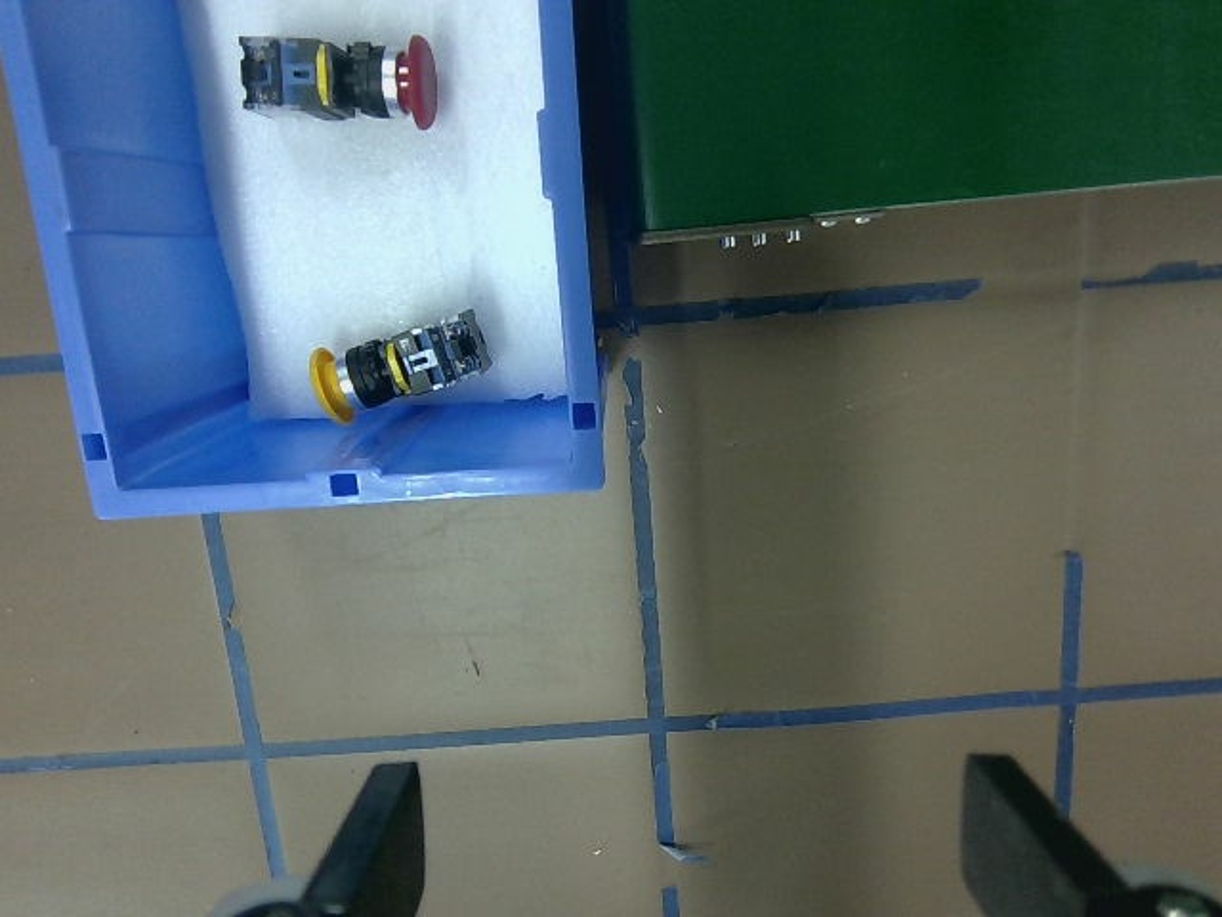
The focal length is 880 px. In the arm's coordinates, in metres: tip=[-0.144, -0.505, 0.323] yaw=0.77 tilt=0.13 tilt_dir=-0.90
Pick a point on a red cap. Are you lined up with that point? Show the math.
Red cap: pixel (413, 65)
Going straight down, the gripper lands at: (647, 426)
Error right in the picture ≈ -0.103 m
Error up in the picture ≈ 0.171 m
Picture right, in the arm's axes = (cos(yaw), sin(yaw)) = (cos(0.77), sin(0.77)) = (0.718, 0.696)
Picture up, in the arm's axes = (-sin(yaw), cos(yaw)) = (-0.696, 0.718)
Move = error right × picture right + error up × picture up = -0.103 × (0.718, 0.696) + 0.171 × (-0.696, 0.718) = (-0.193, 0.051) m
Goal = tip + move = (-0.144, -0.505) + (-0.193, 0.051) = (-0.337, -0.454) m
Distance to move = √((-0.193)² + 0.051²) = 0.200 m
Lined up (within 0.02 m)? 0.200 ≥ 0.02, so no
